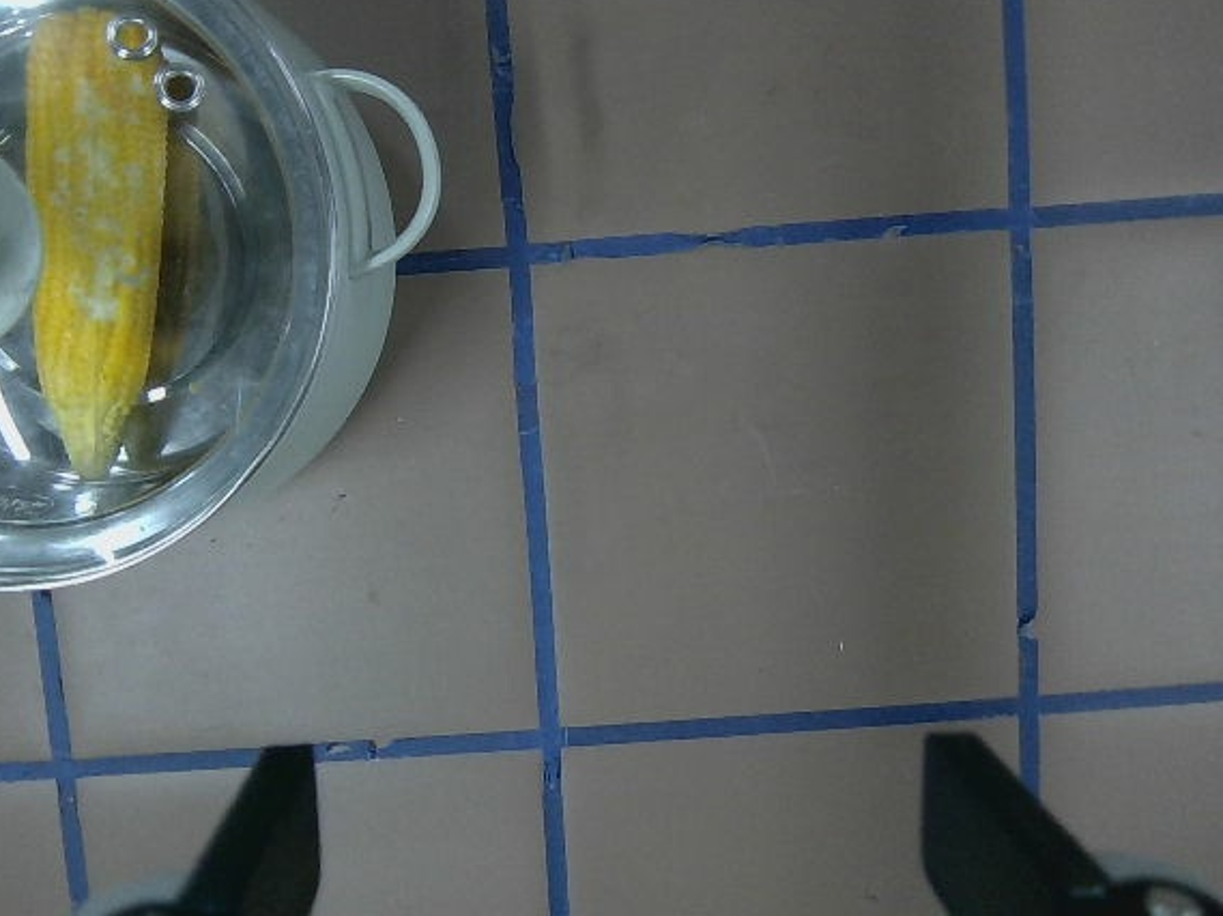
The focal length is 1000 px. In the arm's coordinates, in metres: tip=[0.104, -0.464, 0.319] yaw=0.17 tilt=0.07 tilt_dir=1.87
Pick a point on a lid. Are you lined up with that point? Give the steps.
Lid: pixel (93, 205)
Going straight down, the gripper lands at: (574, 493)
Error right in the picture ≈ -0.182 m
Error up in the picture ≈ 0.128 m
Picture right, in the arm's axes = (cos(yaw), sin(yaw)) = (cos(0.17), sin(0.17)) = (0.986, 0.169)
Picture up, in the arm's axes = (-sin(yaw), cos(yaw)) = (-0.169, 0.986)
Move = error right × picture right + error up × picture up = -0.182 × (0.986, 0.169) + 0.128 × (-0.169, 0.986) = (-0.201, 0.095) m
New position = tip + move = (0.104, -0.464) + (-0.201, 0.095) = (-0.097, -0.369) m
Distance to move = √((-0.201)² + 0.095²) = 0.222 m
Lined up (within 0.02 m)? 0.222 ≥ 0.02, so no
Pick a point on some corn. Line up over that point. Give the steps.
Corn: pixel (97, 121)
Going straight down, the gripper lands at: (574, 493)
Error right in the picture ≈ -0.178 m
Error up in the picture ≈ 0.159 m
Picture right, in the arm's axes = (cos(yaw), sin(yaw)) = (cos(0.17), sin(0.17)) = (0.986, 0.169)
Picture up, in the arm's axes = (-sin(yaw), cos(yaw)) = (-0.169, 0.986)
Move = error right × picture right + error up × picture up = -0.178 × (0.986, 0.169) + 0.159 × (-0.169, 0.986) = (-0.202, 0.127) m
New position = tip + move = (0.104, -0.464) + (-0.202, 0.127) = (-0.098, -0.337) m
Distance to move = √((-0.202)² + 0.127²) = 0.239 m
Lined up to begin with (within 0.02 m)? 0.239 ≥ 0.02, so no
